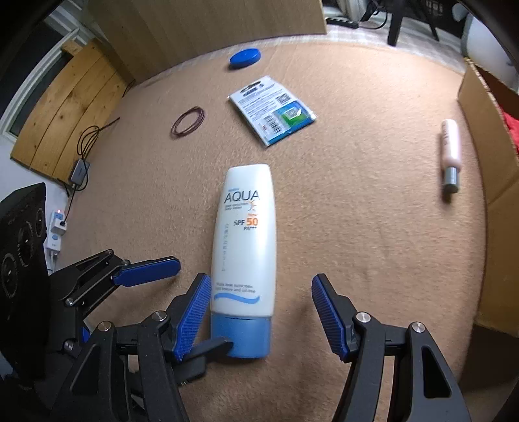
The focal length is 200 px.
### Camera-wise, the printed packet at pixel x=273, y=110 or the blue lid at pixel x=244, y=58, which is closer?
The printed packet is closer to the camera.

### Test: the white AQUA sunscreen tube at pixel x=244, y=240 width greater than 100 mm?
nope

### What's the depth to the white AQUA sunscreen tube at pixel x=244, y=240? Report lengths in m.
Estimated at 0.132 m.

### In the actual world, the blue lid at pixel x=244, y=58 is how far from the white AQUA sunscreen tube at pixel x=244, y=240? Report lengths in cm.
Around 28.2 cm, point to point.

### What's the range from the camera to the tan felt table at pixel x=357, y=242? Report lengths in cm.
Somewhere near 13.1 cm.

